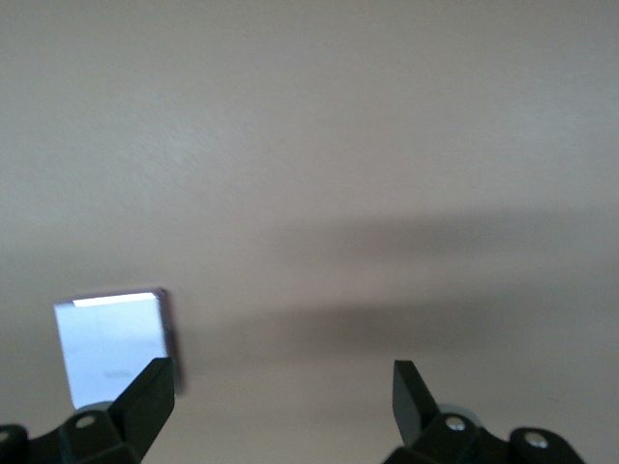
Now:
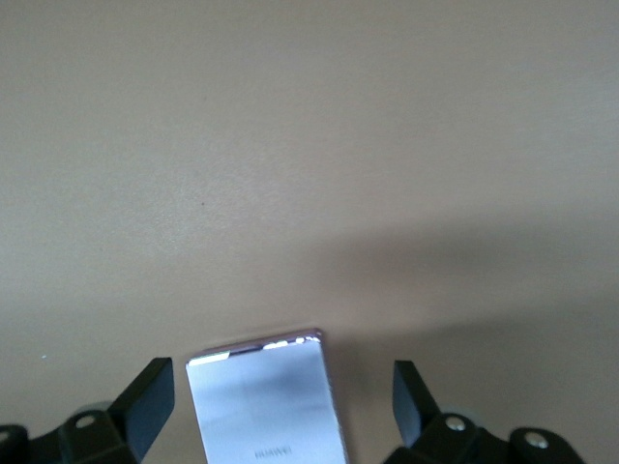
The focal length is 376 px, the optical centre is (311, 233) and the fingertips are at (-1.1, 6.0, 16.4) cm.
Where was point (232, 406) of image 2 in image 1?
[89, 341]
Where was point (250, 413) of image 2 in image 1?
[102, 346]
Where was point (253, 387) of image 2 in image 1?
[106, 329]
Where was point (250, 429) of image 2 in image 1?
[101, 356]
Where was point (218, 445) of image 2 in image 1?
[78, 366]
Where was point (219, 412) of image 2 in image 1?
[79, 344]
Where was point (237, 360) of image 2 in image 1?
[94, 308]
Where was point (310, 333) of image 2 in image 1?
[152, 290]
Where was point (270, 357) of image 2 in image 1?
[119, 308]
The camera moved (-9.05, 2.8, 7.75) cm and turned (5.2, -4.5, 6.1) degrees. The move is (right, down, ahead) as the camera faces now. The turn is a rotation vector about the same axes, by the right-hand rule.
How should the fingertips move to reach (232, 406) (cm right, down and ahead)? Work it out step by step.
Match in image 1: (89, 341)
Lens distortion: small
Without the rotation = (89, 341) rotated by (-5.2, 4.5, -6.1) degrees = (135, 395)
Shift in x = 135 - 232 = -97 px
Pixels from centre = 135 - 311 = -176 px
Depth = (focal length * move right - pixels from centre * move ahead) / shift = (376 * (-9.05) - (-176) * 7.75) / (-97) = (-3402.8 - (-1364)) / (-97) = -2038.8 / (-97) = 21.0 cm
Right of the camera ≈ -4.5 cm
Down from the camera ≈ 9.8 cm
Offset = (right, down, depth) - fingertips = (-4.5, 9.8, 21.0) - (-1.1, 6.0, 16.4) = (-3.4, 3.8, 4.6) cm
Is that point where the fingertips would close? no
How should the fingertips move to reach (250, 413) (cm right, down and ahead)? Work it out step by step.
Match in image 1: (102, 346)
Lens distortion: small
Without the rotation = (102, 346) rotated by (-5.2, 4.5, -6.1) degrees = (147, 399)
Shift in x = 147 - 250 = -103 px
Pixels from centre = 147 - 311 = -164 px
Depth = (focal length * move right - pixels from centre * move ahead) / shift = (376 * (-9.05) - (-164) * 7.75) / (-103) = (-3402.8 - (-1271)) / (-103) = -2131.8 / (-103) = 20.7 cm
Right of the camera = (x - centre x) * depth / focal length = (250 - 311) * 20.7 / 376 = -3.4 cm
Down from the camera = (y - centre y) * depth / focal length = (413 - 233) * 20.7 / 376 = 9.9 cm
Offset = (right, down, depth) - fingertips = (-3.4, 9.9, 20.7) - (-1.1, 6.0, 16.4) = (-2.3, 3.9, 4.3) cm
Is that point where the fingertips would close? no
